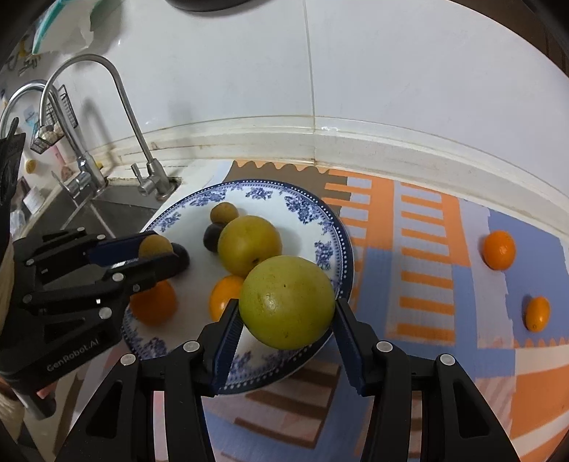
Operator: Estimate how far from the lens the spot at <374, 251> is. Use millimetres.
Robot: Depth: 185 millimetres.
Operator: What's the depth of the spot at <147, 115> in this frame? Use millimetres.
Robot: Depth: 327 millimetres.
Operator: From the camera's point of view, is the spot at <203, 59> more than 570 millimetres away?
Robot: no
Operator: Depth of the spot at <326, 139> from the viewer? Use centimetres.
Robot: The camera is 26.3 centimetres from the spot at <326, 139>.
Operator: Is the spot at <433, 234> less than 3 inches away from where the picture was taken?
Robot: no
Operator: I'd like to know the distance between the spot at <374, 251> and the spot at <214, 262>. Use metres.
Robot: Estimated: 0.141 metres.
